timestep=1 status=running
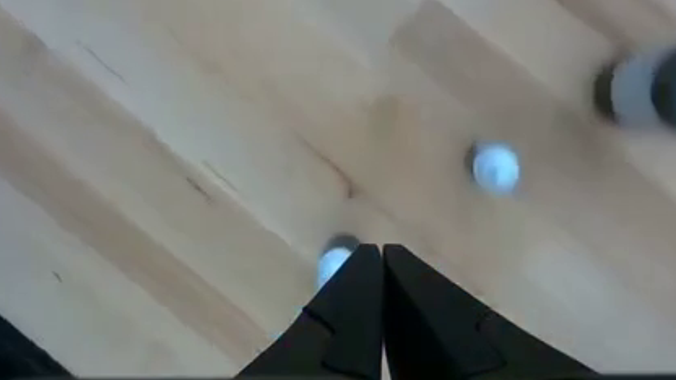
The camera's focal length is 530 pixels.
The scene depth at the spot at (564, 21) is 228 millimeters.
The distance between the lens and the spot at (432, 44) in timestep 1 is 238 millimeters.
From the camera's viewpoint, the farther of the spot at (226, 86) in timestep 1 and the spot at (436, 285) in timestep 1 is the spot at (226, 86) in timestep 1.
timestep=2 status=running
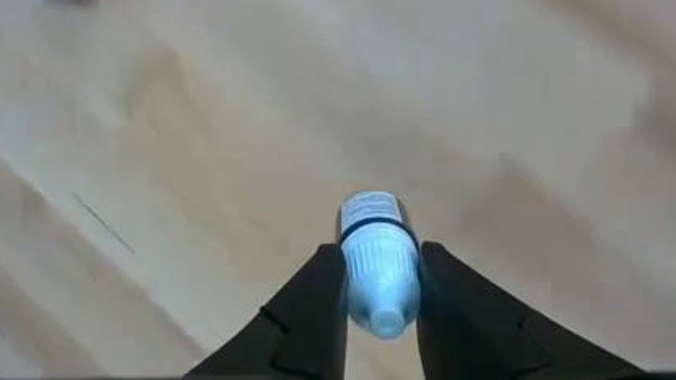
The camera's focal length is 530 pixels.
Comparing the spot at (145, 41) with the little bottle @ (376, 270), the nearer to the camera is the little bottle @ (376, 270).
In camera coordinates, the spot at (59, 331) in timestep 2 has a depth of 240 millimeters.
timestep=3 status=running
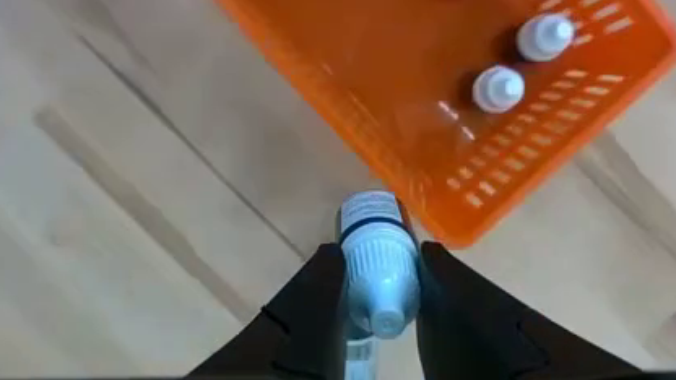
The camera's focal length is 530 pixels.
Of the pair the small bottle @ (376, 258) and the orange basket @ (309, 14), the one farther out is the orange basket.
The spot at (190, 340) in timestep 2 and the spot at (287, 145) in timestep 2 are 93 millimeters apart.
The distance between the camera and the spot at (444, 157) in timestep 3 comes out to 245 millimeters.
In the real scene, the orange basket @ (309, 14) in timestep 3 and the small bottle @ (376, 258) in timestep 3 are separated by 167 millimeters, point to point.
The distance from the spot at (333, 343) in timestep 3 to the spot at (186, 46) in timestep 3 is 206 millimeters.
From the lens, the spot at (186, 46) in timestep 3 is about 243 millimeters away.
